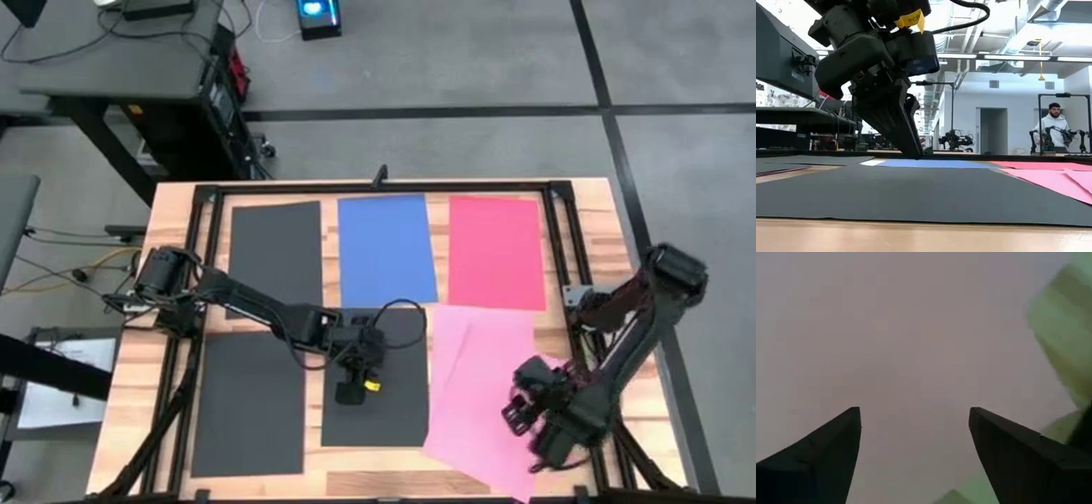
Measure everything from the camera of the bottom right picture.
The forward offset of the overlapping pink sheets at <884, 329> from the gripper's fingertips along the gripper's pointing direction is 61 mm.
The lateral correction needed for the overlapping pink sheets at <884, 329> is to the left.
